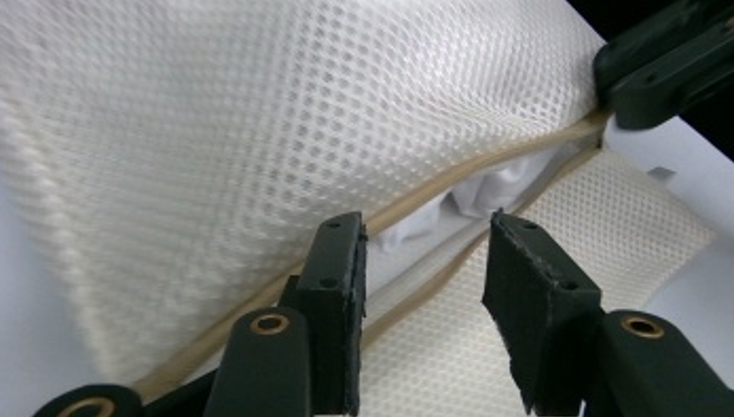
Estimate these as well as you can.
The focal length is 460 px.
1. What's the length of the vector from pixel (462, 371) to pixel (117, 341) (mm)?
123 mm
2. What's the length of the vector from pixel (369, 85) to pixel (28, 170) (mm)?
94 mm
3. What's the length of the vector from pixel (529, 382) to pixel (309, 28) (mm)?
106 mm
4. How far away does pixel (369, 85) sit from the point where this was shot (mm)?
131 mm
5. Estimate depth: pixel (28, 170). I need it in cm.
12.6 cm
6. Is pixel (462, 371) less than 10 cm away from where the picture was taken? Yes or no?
no
